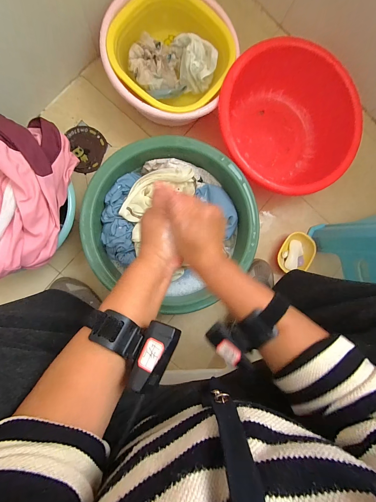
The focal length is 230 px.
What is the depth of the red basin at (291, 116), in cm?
59.1
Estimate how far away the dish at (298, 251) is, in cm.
64.0
